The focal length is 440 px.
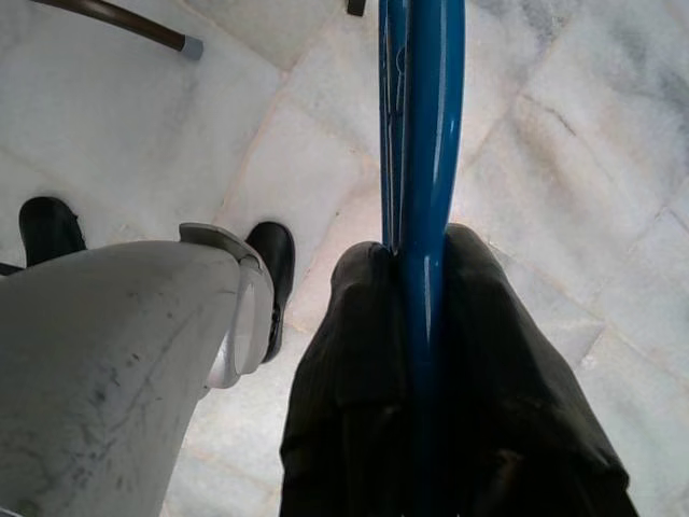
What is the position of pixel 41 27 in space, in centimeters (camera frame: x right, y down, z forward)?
(-39.5, -28.7, 55.9)

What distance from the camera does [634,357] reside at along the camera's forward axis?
67.4cm

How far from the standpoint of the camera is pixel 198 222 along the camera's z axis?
590 millimetres

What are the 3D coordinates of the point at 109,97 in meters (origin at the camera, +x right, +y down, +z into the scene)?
(-0.315, -0.202, 0.571)

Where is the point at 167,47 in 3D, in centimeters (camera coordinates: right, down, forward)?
(-23.7, -26.6, 56.9)

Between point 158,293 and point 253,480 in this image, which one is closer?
point 158,293

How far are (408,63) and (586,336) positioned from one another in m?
0.708

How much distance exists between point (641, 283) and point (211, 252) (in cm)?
67.1

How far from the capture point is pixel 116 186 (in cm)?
58.1

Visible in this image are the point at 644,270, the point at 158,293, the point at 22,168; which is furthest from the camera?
the point at 644,270

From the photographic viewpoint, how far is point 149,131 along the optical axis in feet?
1.896

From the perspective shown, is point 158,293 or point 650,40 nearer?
point 158,293

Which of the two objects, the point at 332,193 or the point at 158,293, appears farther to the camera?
the point at 332,193

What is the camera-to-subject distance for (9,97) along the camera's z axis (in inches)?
22.18

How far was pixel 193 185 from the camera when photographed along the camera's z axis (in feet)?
1.925

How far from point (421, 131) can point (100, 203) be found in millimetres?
619

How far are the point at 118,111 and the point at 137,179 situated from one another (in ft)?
0.299

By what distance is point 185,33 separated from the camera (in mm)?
569

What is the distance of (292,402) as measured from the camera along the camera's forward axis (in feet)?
0.206

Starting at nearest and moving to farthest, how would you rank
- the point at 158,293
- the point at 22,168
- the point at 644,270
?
the point at 158,293 → the point at 22,168 → the point at 644,270

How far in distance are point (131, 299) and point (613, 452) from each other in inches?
5.33

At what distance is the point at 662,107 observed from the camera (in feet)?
2.068

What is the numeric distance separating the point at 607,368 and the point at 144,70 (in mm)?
795
